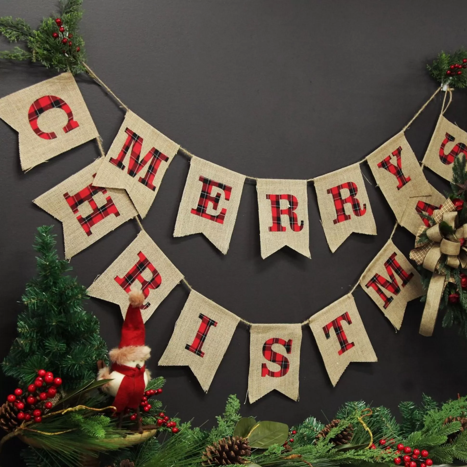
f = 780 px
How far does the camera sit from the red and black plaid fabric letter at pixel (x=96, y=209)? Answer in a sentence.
From where the picture was taken, the red and black plaid fabric letter at pixel (x=96, y=209) is about 1.42m away.
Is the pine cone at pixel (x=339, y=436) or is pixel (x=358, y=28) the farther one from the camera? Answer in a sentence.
Comparing how far the pine cone at pixel (x=339, y=436) and pixel (x=358, y=28) are from the camera, the farther is pixel (x=358, y=28).
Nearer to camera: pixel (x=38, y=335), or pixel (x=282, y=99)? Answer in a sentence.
When pixel (x=38, y=335) and pixel (x=282, y=99) are compared by distance to the camera, the closer is pixel (x=38, y=335).
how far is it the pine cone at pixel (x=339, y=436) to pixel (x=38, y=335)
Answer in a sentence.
As the crow flies, the pine cone at pixel (x=339, y=436) to pixel (x=38, y=335) is 0.57m.
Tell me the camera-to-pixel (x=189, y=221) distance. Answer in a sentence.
In this image, the depth of pixel (x=189, y=221) is roughly 1.50m.
